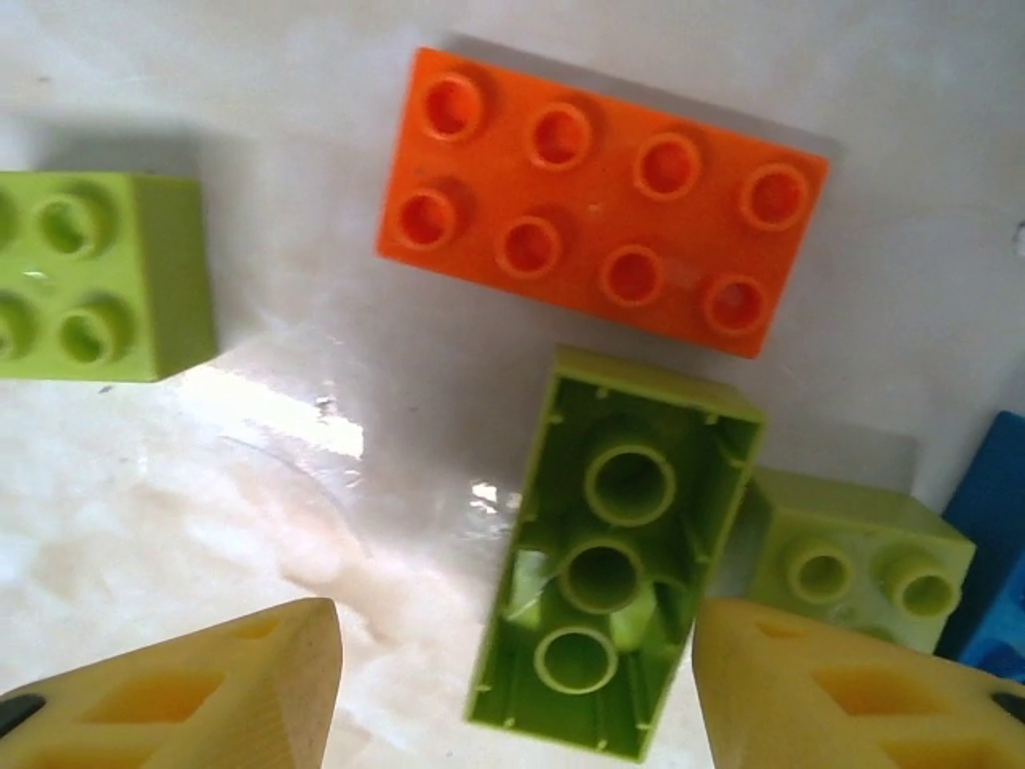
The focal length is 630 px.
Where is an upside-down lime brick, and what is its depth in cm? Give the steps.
Location: (617, 553)
Opposite edges: (515, 531), (709, 582)
Apparent span = √((709 - 515)² + (582 - 531)²) = 201 px
True span ≈ 3.1 cm
Depth = focal length × true span / apparent span = 630 × 3.1 / 201 = 9.7 cm
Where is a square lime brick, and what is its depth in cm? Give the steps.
Location: (96, 273)
Opposite edges: (108, 172), (108, 382)
Apparent span = 382 - 172 = 210 px
True span ≈ 3.1 cm
Depth = focal length × true span / apparent span = 630 × 3.1 / 210 = 9.3 cm
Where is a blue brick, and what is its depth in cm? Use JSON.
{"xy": [993, 547], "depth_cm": 10.3}
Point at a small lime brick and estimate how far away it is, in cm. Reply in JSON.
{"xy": [857, 561], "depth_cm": 9.7}
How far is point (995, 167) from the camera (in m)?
0.098
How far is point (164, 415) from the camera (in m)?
0.120
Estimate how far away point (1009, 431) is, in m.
0.106
